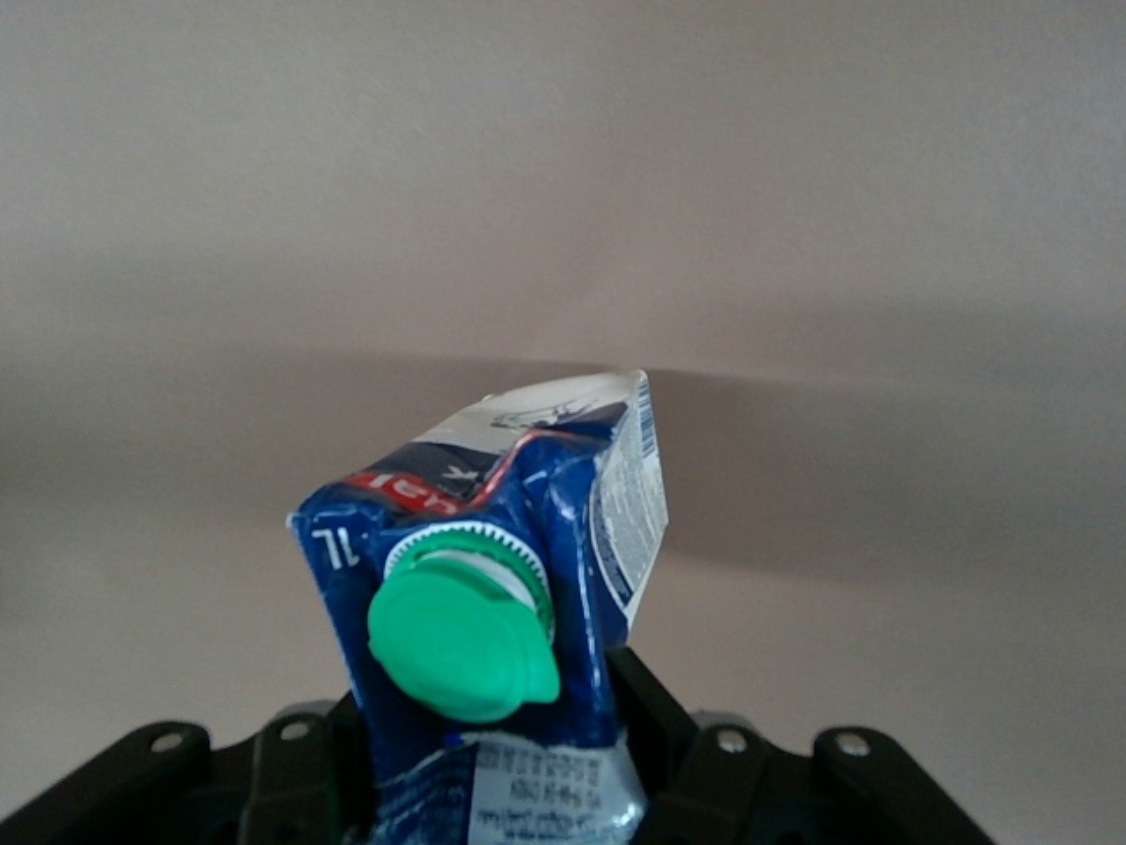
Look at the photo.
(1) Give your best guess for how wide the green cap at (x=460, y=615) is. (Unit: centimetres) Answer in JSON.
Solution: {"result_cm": 3.2}
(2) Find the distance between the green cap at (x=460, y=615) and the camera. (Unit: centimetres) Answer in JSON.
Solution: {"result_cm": 11.6}
